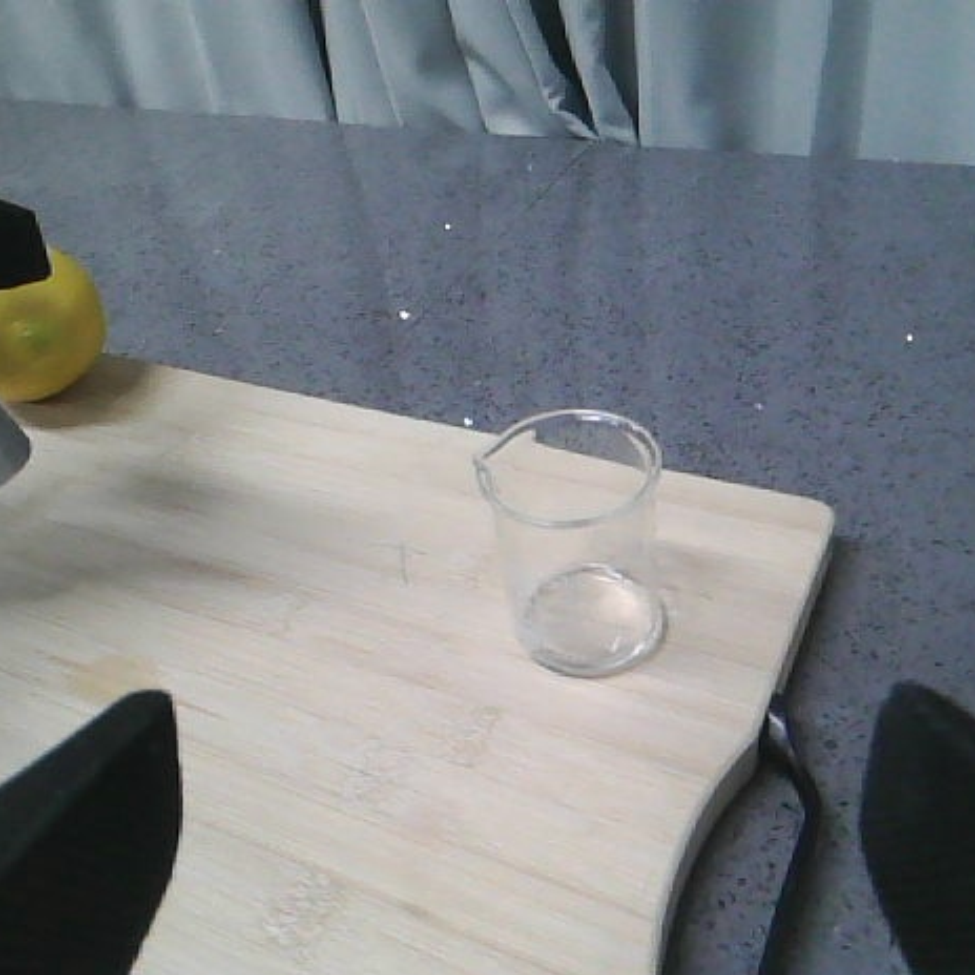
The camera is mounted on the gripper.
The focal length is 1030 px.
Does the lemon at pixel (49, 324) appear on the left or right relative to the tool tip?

left

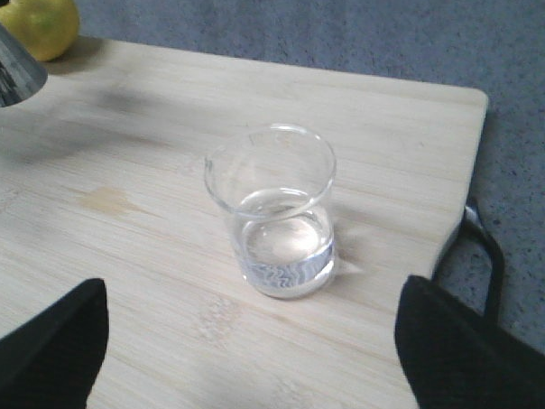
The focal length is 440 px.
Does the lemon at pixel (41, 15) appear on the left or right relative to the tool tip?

left

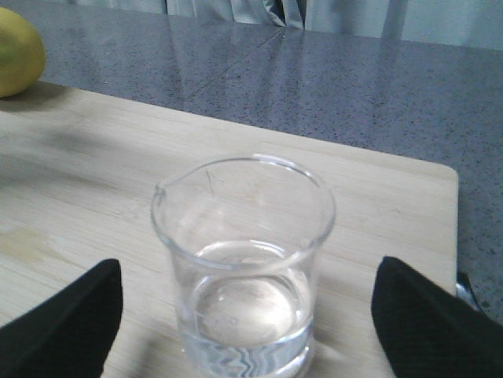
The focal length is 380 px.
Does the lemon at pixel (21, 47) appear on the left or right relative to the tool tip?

left

